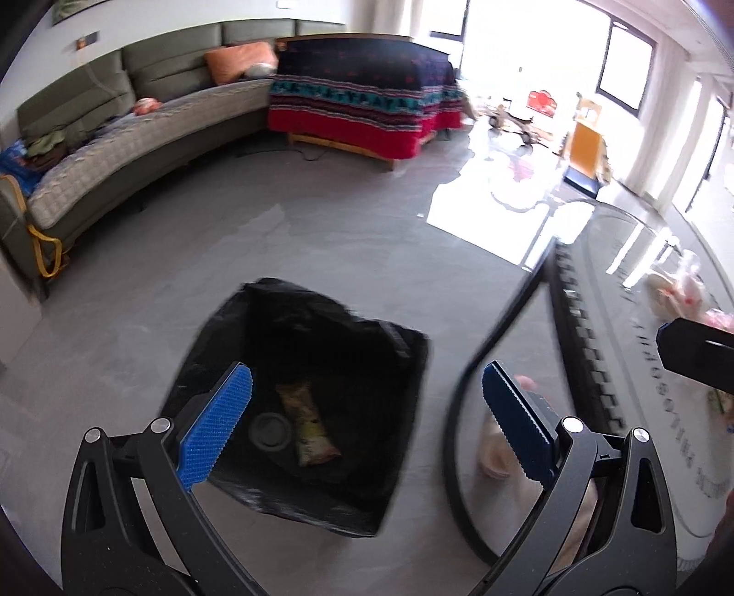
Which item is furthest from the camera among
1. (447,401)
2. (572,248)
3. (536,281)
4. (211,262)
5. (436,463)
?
(211,262)

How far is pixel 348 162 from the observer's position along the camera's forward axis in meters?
1.365

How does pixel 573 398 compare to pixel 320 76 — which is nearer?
pixel 573 398

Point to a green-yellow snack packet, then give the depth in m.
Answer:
(308, 426), 0.494 m

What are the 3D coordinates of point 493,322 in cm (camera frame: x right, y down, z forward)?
(36.2, 8.4, 76.0)

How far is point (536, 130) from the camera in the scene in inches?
90.86

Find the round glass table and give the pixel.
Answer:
(642,284)

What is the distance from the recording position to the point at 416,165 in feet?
4.655

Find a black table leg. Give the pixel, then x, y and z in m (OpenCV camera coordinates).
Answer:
[504, 330], at (0.266, 0.072, 0.503)

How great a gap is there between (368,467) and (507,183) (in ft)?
5.351

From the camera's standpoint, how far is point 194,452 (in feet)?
0.200

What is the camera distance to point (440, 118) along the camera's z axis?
153.1cm

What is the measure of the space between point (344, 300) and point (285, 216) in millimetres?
473

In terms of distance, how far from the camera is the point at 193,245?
0.884 metres

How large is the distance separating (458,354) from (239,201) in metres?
1.024

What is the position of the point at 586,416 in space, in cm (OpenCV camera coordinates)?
(18.7, 10.5, 17.1)

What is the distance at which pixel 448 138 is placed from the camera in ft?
6.019

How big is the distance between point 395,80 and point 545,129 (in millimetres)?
2413

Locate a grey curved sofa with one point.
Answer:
[137,137]

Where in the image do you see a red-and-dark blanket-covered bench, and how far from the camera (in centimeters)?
(367, 101), 108.6 centimeters

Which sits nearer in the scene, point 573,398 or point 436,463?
point 573,398

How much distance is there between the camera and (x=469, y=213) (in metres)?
1.142

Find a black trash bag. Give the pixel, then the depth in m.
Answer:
[367,348], 0.483 m
